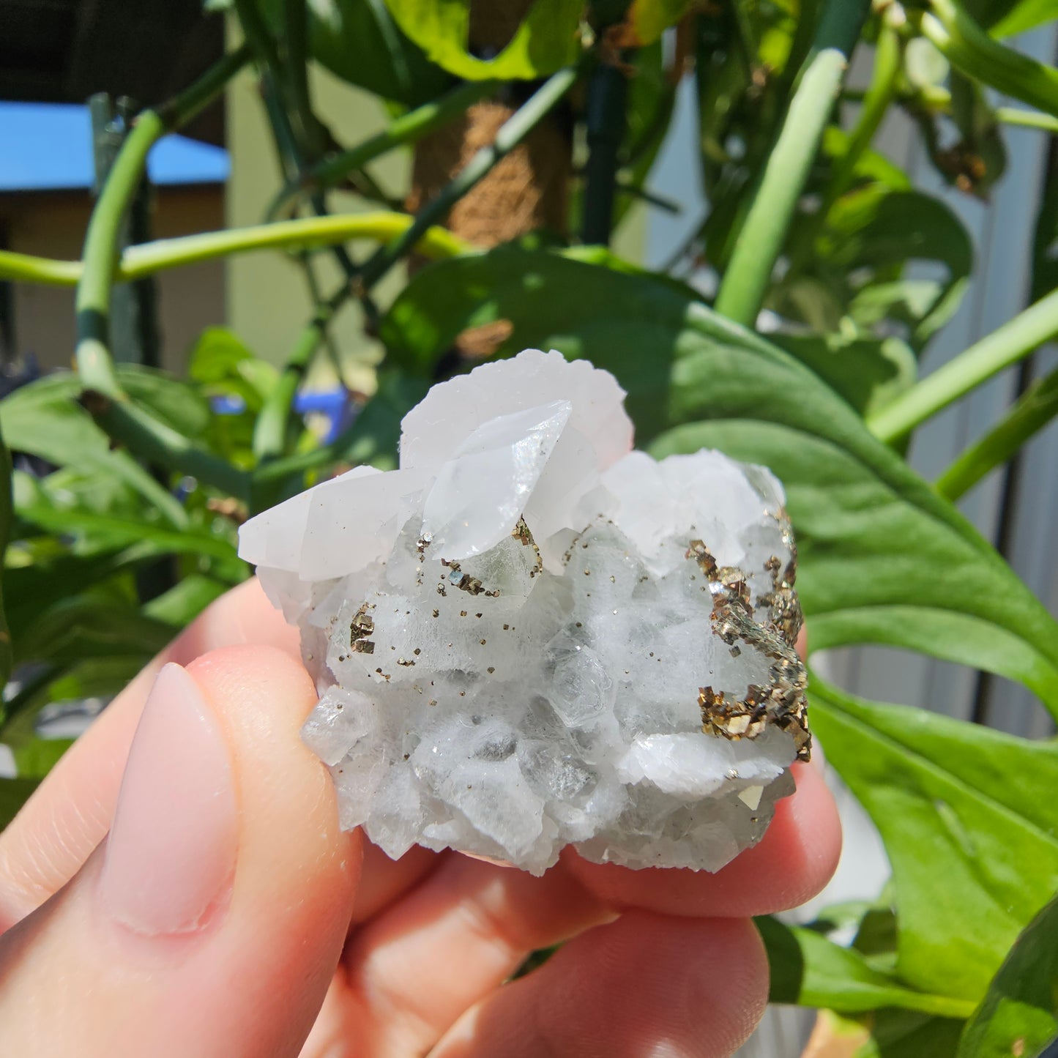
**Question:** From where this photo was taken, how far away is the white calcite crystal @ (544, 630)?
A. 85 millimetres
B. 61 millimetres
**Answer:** A

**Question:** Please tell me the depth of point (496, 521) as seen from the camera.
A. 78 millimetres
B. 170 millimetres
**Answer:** A

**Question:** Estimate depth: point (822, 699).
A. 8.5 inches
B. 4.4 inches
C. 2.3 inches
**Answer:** B

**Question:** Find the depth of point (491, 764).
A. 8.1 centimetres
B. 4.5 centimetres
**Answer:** A

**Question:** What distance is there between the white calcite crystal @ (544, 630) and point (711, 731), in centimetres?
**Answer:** 1.4 centimetres

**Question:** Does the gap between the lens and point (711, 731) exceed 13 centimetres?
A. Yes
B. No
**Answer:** B

